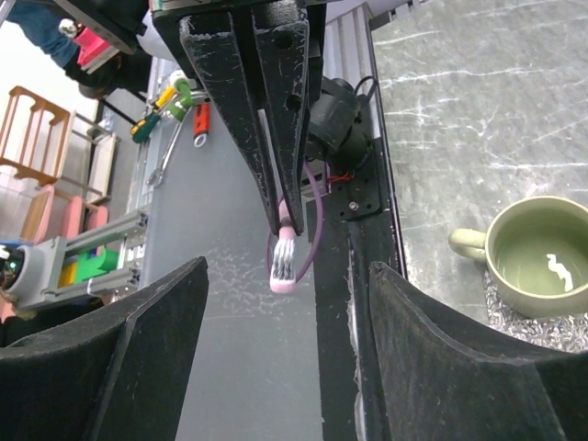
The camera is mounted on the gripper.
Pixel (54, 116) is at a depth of 250 cm.
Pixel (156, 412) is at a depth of 10 cm.
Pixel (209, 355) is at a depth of 60 cm.
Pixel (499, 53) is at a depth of 51 cm.
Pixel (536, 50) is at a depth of 49 cm.
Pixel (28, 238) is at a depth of 215 cm.
